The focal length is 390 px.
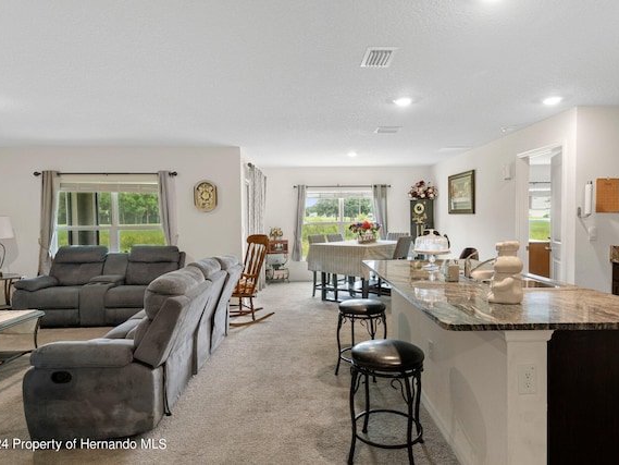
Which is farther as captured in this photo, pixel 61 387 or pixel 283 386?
pixel 283 386

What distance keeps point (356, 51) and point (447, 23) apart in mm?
589

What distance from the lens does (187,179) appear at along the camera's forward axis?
231 inches

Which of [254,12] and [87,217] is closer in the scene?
[254,12]

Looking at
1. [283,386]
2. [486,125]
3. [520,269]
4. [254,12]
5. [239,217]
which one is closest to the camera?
[520,269]

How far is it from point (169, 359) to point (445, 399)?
5.75ft

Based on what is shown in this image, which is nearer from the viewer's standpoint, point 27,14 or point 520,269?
point 520,269

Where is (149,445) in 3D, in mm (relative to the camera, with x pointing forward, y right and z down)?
(2260, -924, 1232)

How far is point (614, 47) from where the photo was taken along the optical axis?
95.7 inches

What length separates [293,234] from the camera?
8.16 metres

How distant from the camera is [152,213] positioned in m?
6.09

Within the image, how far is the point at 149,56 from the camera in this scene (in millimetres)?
2563

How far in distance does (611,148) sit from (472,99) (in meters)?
1.54

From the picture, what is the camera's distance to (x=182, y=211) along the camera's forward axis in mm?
5892

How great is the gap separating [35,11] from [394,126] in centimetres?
353

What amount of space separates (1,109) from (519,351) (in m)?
4.70

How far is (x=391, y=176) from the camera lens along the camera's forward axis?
816 cm

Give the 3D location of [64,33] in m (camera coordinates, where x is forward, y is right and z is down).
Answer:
(2.25, -1.40, -1.14)

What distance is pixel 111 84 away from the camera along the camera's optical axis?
3100 mm

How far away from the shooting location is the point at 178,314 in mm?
2329

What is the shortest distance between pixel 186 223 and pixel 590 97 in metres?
5.14

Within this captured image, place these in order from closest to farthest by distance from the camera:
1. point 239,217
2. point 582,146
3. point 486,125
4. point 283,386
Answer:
point 283,386
point 582,146
point 486,125
point 239,217

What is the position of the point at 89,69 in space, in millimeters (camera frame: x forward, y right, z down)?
(2787, -1561, -1160)
